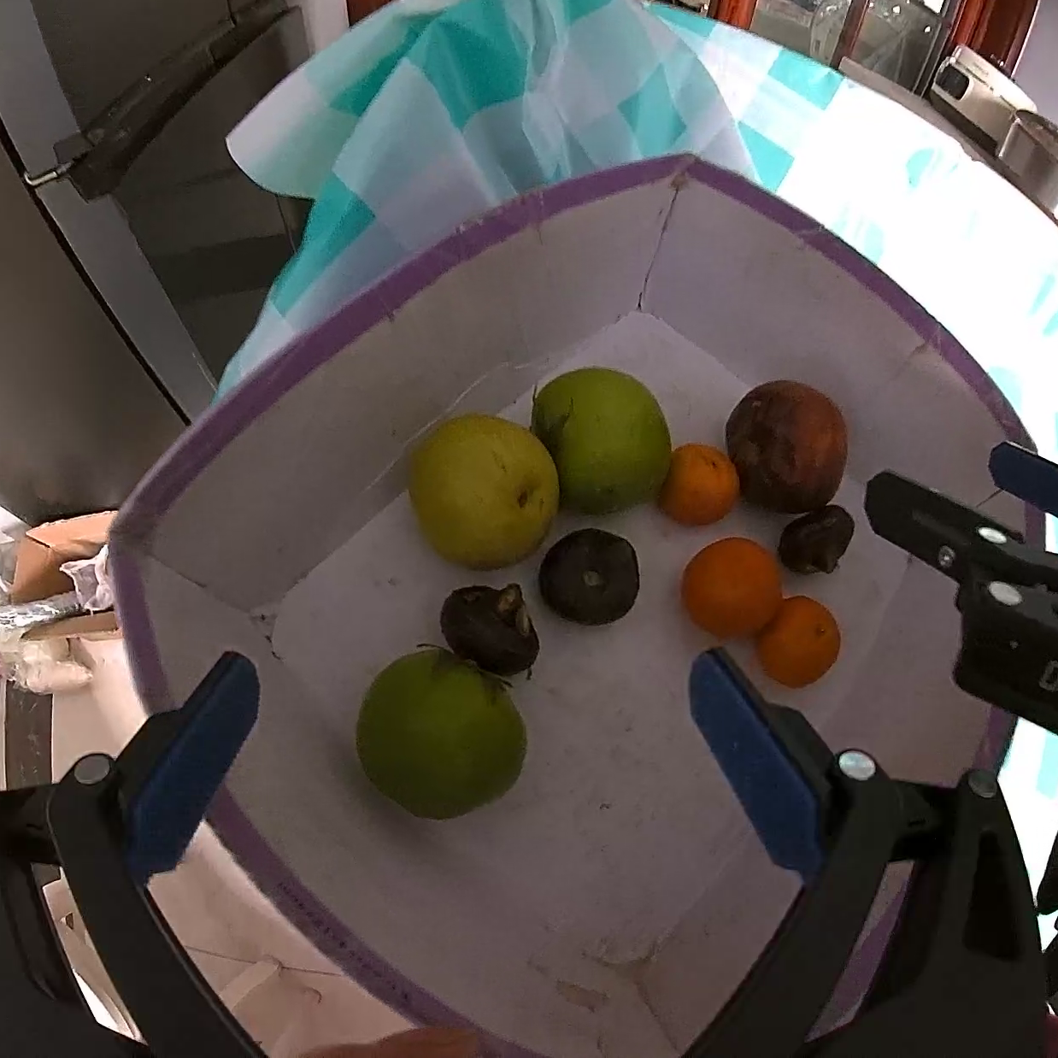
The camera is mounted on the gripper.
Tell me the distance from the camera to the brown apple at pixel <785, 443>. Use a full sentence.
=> The image puts the brown apple at pixel <785, 443> at a depth of 20.8 centimetres.
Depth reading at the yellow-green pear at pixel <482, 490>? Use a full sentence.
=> Along the camera's viewing axis, the yellow-green pear at pixel <482, 490> is 19.0 centimetres out.
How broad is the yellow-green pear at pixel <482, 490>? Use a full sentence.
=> To grasp the yellow-green pear at pixel <482, 490>, the gripper must open about 5.9 centimetres.
